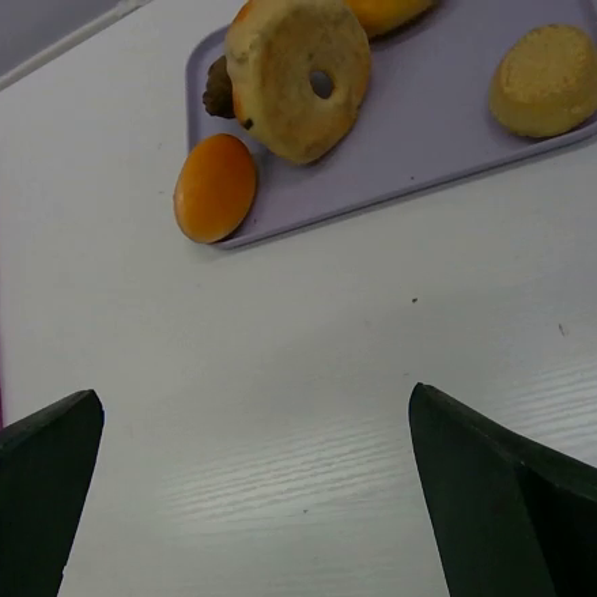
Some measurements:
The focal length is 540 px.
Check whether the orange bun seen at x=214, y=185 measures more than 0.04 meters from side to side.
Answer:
yes
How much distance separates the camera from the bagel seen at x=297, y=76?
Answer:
0.350 meters
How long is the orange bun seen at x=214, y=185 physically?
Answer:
0.082 meters
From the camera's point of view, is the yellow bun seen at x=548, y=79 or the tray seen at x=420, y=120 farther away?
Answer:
the tray
